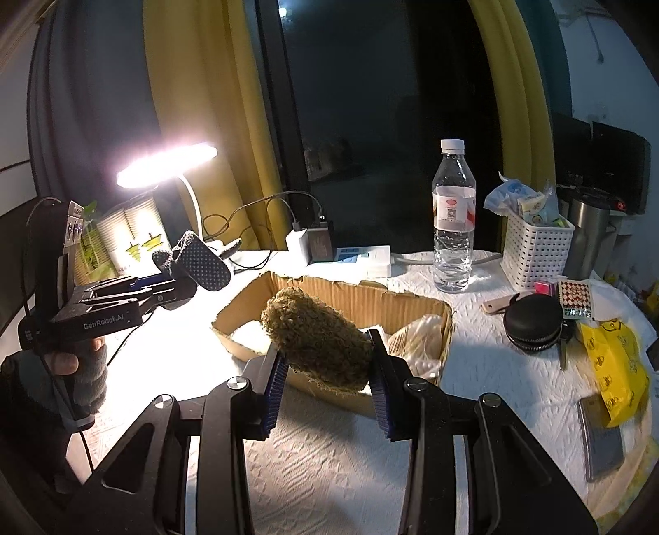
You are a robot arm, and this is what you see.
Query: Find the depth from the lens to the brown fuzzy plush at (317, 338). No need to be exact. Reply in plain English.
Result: The camera is 10 centimetres from the brown fuzzy plush at (317, 338).
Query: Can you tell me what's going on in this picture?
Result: A black two-jawed gripper holds a fuzzy brownish object over a cardboard box on a cluttered table with a white cover, while a gloved hand holds another gripper device at the left.
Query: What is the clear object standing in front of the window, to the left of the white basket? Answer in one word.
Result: Bottle
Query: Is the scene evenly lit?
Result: No, a bright lamp on the left is overexposed while the edges of the room and the window are dark.
